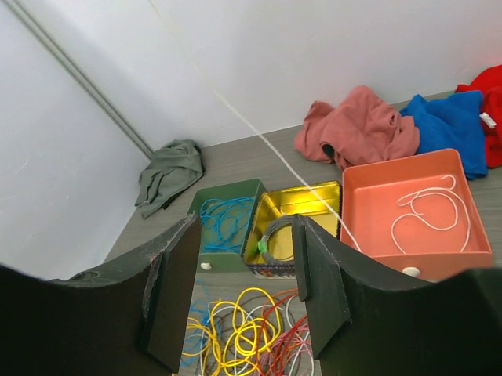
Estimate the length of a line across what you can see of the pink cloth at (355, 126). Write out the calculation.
Physical span ≈ 25.0 cm
Endpoints: (295, 139), (409, 116)
Span in the image = √((409 − 295)² + (139 − 116)²) = 116 px
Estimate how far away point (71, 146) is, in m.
0.873
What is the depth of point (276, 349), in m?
0.454
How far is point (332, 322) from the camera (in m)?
0.085
